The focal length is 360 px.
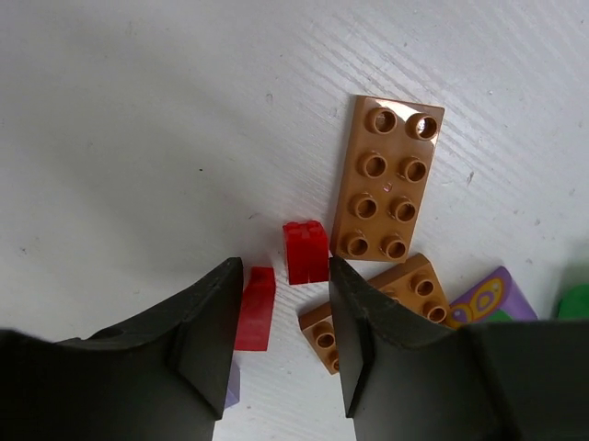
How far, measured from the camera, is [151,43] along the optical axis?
0.118m

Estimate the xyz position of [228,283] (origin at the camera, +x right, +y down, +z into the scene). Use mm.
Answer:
(-22, 19, 117)

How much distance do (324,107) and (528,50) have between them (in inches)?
3.21

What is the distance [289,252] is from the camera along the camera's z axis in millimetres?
137

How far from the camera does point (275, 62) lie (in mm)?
125

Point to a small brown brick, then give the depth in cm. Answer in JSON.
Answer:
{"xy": [408, 284], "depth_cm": 15.5}

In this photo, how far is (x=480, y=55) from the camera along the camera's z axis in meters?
0.134

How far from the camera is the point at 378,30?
4.95 inches

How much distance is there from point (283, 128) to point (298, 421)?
0.149 meters

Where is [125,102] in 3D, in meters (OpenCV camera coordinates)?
(-0.059, -0.042, 0.123)

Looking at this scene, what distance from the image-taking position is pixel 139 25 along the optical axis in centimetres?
11.5

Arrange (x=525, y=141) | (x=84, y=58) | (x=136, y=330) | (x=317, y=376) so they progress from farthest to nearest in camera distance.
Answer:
(x=317, y=376), (x=525, y=141), (x=84, y=58), (x=136, y=330)

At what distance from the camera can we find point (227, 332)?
11.4 cm

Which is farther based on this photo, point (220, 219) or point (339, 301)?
point (220, 219)

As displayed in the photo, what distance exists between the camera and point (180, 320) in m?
0.083

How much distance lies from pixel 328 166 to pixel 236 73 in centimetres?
4.8

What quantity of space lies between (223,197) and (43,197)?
6.5 cm

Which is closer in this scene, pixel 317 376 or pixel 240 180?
pixel 240 180

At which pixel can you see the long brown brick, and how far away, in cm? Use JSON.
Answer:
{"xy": [386, 179], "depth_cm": 13.7}
